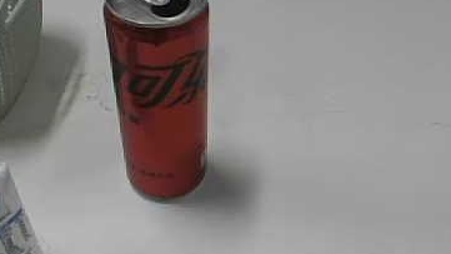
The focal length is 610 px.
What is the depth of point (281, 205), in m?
0.40
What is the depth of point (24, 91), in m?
0.47
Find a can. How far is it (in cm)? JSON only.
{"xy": [156, 3], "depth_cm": 30.4}
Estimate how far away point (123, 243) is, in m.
0.38
